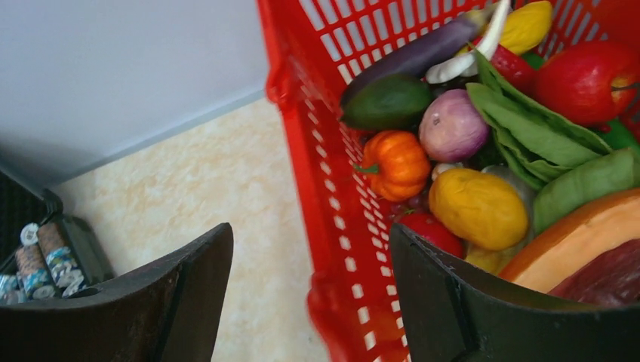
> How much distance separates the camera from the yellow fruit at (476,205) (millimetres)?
Estimated at 277 millimetres.
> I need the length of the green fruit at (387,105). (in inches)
Roughly 3.4 inches at its longest.
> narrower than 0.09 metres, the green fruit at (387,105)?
Yep
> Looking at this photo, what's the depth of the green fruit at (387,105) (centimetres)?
Somewhere near 34.3 centimetres.
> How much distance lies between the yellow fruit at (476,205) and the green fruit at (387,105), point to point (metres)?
About 0.135 metres apart.
